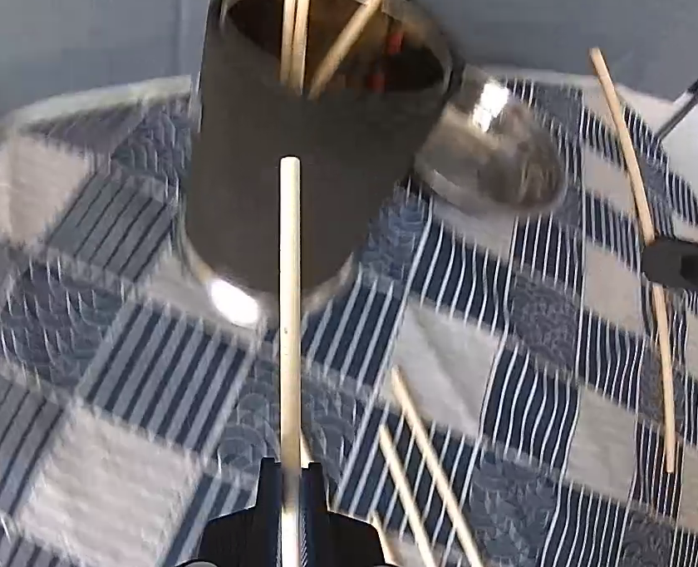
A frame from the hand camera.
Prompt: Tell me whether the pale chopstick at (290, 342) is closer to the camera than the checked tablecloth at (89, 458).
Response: yep

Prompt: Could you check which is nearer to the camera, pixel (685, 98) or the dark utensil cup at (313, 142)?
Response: dark utensil cup at (313, 142)

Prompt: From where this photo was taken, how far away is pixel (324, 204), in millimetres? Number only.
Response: 233

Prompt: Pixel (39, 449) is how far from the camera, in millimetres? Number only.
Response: 219

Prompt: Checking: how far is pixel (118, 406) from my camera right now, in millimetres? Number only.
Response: 245

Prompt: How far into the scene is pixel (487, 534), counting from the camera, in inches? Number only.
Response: 10.8

